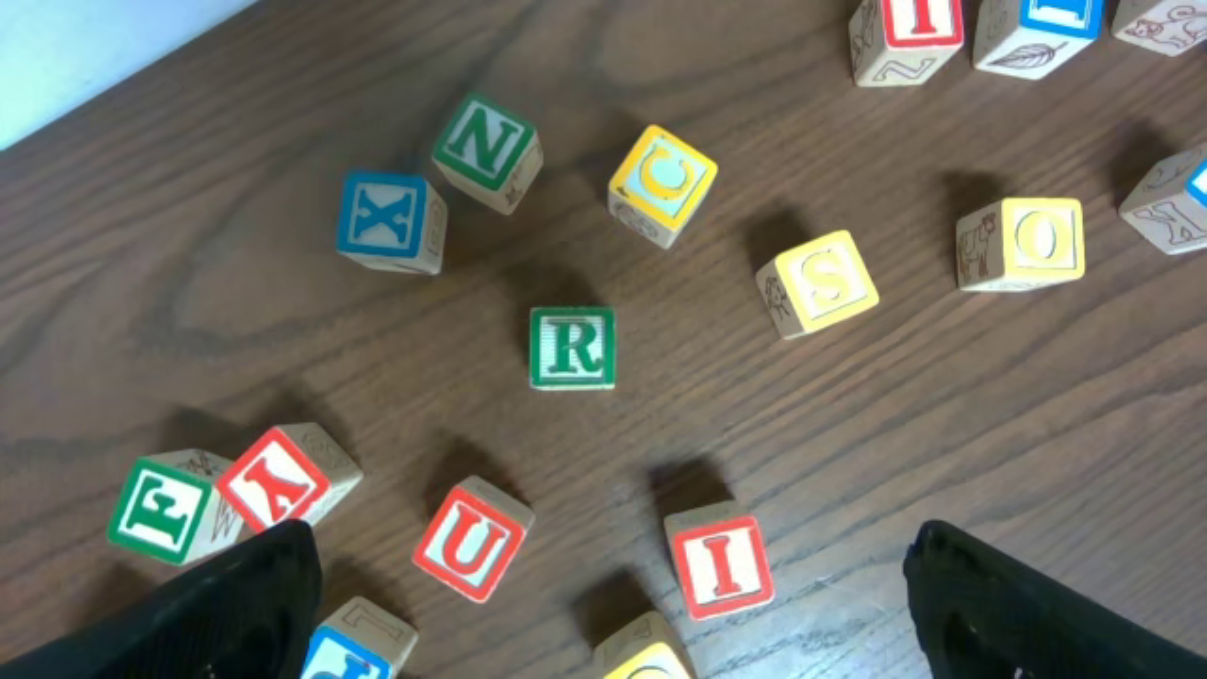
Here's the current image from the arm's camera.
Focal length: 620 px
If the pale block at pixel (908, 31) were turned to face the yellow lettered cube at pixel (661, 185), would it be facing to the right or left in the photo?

Left.

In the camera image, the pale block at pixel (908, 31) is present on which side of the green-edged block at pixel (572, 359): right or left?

Right.

